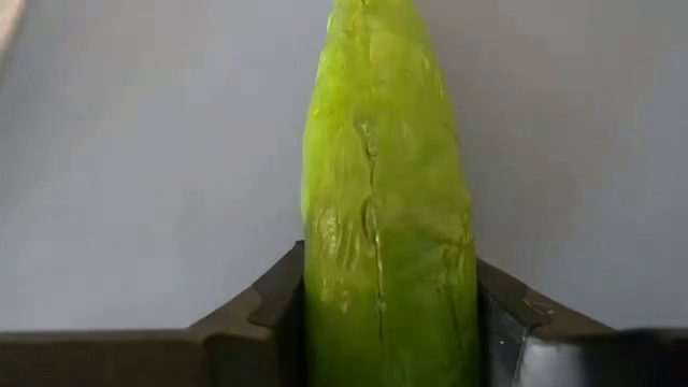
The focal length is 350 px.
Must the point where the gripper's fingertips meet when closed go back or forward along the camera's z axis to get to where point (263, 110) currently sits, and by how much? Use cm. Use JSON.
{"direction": "forward", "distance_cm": 2.6}

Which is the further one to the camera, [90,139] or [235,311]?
[90,139]

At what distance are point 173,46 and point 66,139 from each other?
0.184 feet

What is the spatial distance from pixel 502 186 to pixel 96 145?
0.155m

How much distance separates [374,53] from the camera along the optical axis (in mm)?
83

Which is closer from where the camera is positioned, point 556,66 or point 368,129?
point 368,129

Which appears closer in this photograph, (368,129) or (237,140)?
(368,129)

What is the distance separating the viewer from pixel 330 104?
82 mm

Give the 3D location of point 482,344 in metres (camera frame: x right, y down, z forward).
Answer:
(0.029, 0.032, 0.075)

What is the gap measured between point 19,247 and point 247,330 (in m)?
0.126

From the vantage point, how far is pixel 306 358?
0.255 feet

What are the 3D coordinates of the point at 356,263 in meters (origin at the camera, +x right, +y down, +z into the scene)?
(0.002, 0.014, 0.071)

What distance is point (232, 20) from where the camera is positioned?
5.72 inches

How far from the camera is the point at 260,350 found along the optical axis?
0.055 meters

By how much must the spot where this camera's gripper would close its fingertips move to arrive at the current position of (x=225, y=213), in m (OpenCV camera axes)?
(-0.054, -0.013, 0.017)

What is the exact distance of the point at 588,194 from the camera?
0.403ft

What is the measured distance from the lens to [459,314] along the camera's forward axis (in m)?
0.070

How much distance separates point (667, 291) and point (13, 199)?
9.27 inches

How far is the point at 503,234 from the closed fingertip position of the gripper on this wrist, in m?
0.046

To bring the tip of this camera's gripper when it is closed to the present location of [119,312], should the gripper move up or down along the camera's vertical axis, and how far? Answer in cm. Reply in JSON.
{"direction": "down", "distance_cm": 2.1}

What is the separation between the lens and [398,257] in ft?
0.229

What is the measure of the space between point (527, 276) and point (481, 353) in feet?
0.176

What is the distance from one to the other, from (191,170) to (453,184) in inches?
3.88

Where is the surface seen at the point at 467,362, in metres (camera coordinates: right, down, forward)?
(0.024, 0.034, 0.070)

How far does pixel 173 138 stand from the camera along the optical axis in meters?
0.134
